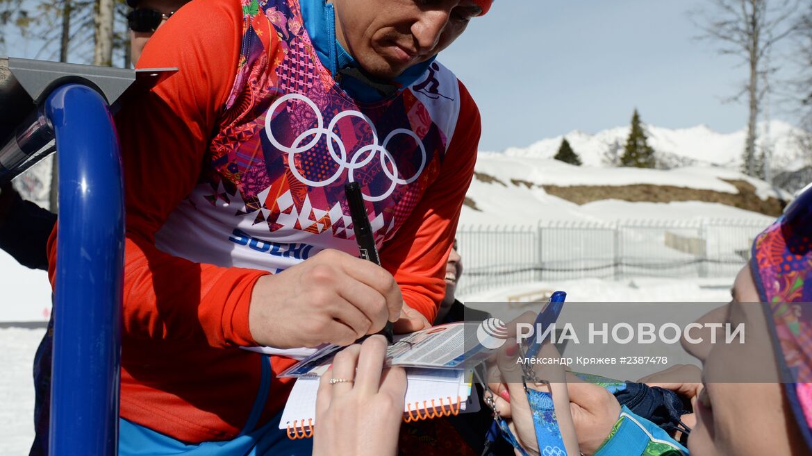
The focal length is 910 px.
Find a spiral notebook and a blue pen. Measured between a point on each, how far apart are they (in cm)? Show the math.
Spiral notebook: pixel (417, 399), depth ~ 72.6 cm
Blue pen: pixel (546, 321), depth ~ 81.5 cm
Difference in the image plane ~ 12.0 cm
Depth difference = 81.5 - 72.6 = 8.9 cm
Straight-line distance = sqrt(difference in the image plane**2 + depth difference**2) = sqrt(12.0**2 + 8.9**2) = 14.9 cm
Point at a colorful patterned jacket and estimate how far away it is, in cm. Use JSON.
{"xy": [267, 198], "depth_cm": 89.4}
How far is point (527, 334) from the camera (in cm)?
82.7
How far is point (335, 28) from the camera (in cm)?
94.6
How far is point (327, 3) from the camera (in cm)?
96.5
